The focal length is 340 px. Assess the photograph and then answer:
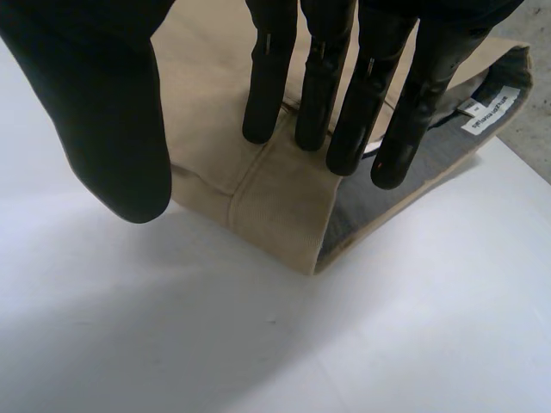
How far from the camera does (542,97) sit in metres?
0.49

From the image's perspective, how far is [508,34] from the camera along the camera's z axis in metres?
0.51

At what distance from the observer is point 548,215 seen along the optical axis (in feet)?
1.37

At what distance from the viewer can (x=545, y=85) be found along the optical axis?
0.49 metres

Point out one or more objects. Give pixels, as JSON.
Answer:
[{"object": "white label", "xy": [492, 112]}]

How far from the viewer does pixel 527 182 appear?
0.46 metres
